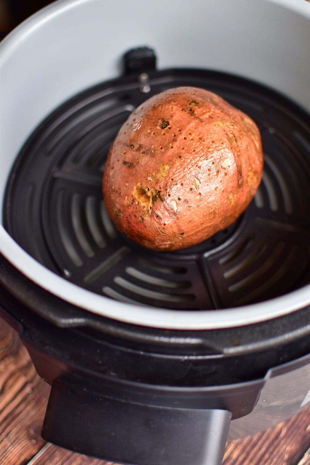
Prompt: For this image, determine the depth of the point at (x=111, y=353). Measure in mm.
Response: 385 millimeters.

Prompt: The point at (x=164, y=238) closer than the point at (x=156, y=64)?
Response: Yes.

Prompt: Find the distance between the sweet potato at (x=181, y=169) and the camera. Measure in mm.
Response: 402 millimeters.

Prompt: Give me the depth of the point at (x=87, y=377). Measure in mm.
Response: 383 millimeters.

